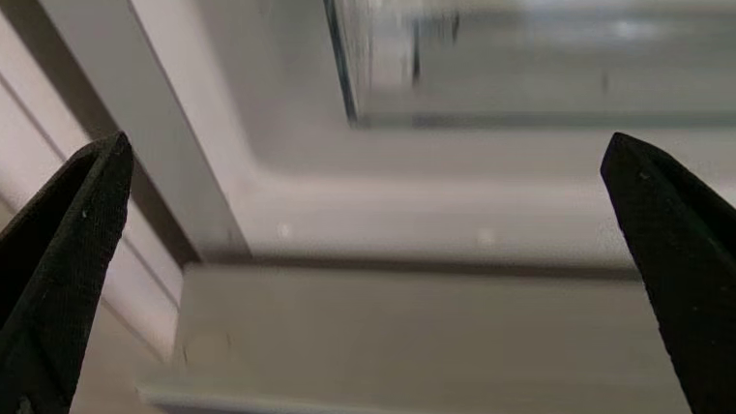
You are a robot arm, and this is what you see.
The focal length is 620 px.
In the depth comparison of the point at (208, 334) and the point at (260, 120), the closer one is the point at (260, 120).
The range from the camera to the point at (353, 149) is 24.4 cm.
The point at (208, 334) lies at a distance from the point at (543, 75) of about 17.4 cm.
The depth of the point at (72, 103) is 25.3 cm.
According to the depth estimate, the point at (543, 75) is 24.5 cm from the camera.
